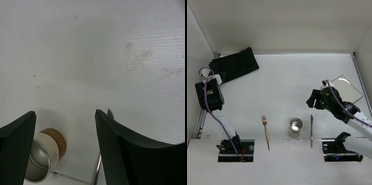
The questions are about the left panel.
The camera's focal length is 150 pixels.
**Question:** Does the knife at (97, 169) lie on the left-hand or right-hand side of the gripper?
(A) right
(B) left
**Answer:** (A)

